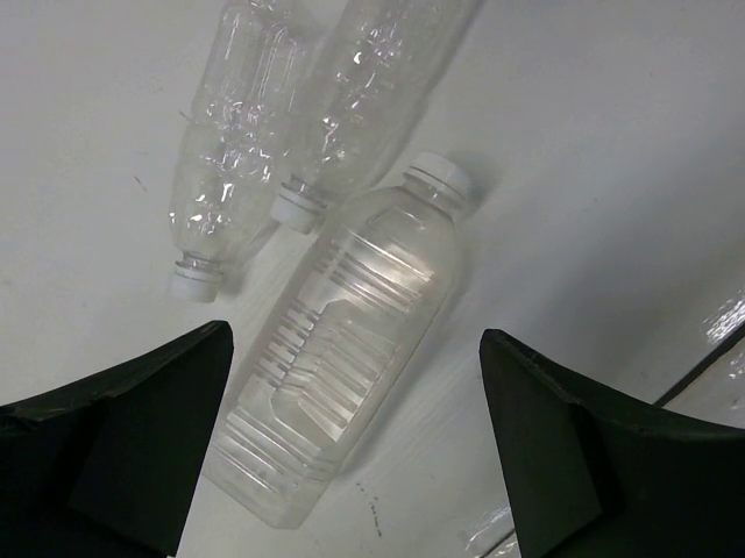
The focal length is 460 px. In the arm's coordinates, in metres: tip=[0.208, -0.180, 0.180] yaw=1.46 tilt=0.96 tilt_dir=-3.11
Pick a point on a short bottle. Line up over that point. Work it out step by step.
Short bottle: pixel (226, 180)
Where the gripper would land: (398, 326)
Offset right in the picture ~ -0.131 m
Offset up in the picture ~ 0.101 m
Picture right, in the arm's axes = (cos(yaw), sin(yaw)) = (cos(1.46), sin(1.46)) = (0.111, 0.994)
Picture up, in the arm's axes = (-sin(yaw), cos(yaw)) = (-0.994, 0.111)
Move = offset right * picture right + offset up * picture up = -0.131 * (0.111, 0.994) + 0.101 * (-0.994, 0.111) = (-0.115, -0.119) m
Target = tip + move = (0.208, -0.180) + (-0.115, -0.119) = (0.093, -0.299) m
Distance to move = sqrt((-0.115)**2 + (-0.119)**2) = 0.165 m
Already lined up (within 0.02 m)? 0.165 >= 0.02, so no
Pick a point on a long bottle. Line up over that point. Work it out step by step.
Long bottle: pixel (353, 314)
Where the gripper would land: (398, 326)
Offset right in the picture ~ -0.024 m
Offset up in the picture ~ 0.006 m
Picture right, in the arm's axes = (cos(yaw), sin(yaw)) = (cos(1.46), sin(1.46)) = (0.111, 0.994)
Picture up, in the arm's axes = (-sin(yaw), cos(yaw)) = (-0.994, 0.111)
Move = offset right * picture right + offset up * picture up = -0.024 * (0.111, 0.994) + 0.006 * (-0.994, 0.111) = (-0.009, -0.023) m
Target = tip + move = (0.208, -0.180) + (-0.009, -0.023) = (0.199, -0.203) m
Distance to move = sqrt((-0.009)**2 + (-0.023)**2) = 0.025 m
Already lined up (within 0.02 m)? 0.025 >= 0.02, so no
